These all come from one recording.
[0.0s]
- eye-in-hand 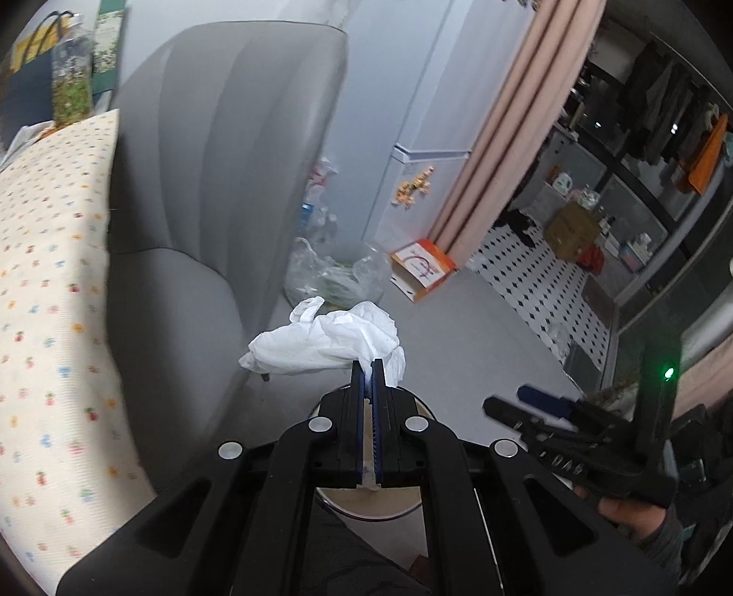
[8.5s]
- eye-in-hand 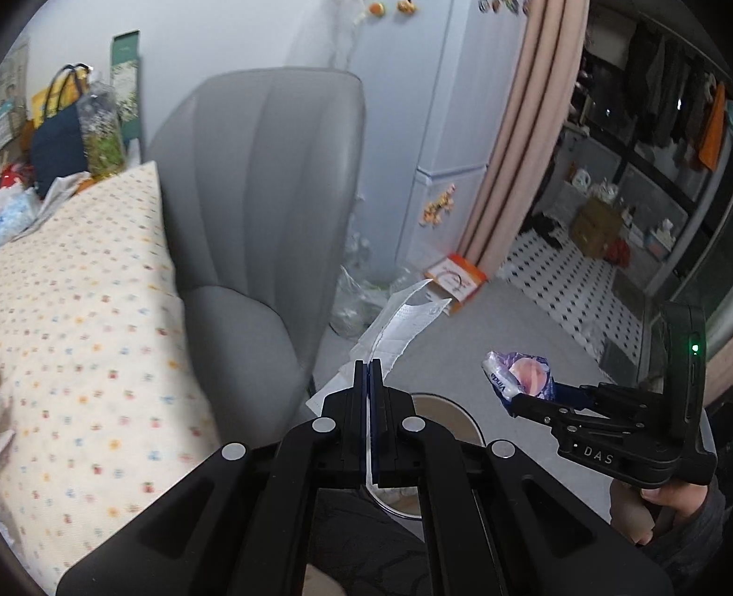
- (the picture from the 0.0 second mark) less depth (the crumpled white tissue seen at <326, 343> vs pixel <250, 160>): The crumpled white tissue seen at <326, 343>.
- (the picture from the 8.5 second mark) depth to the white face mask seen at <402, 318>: 156 millimetres.
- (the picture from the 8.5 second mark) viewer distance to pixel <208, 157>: 440 millimetres.
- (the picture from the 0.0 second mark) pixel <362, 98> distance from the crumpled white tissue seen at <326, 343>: 908 millimetres.
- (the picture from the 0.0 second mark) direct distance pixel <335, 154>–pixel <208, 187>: 666 millimetres.
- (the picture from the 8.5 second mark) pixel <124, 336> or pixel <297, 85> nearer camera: Pixel <124, 336>.
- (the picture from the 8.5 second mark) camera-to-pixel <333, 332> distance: 1090 millimetres.
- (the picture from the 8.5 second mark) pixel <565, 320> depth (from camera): 1310 millimetres.
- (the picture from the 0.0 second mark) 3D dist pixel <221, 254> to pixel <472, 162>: 1015 millimetres.
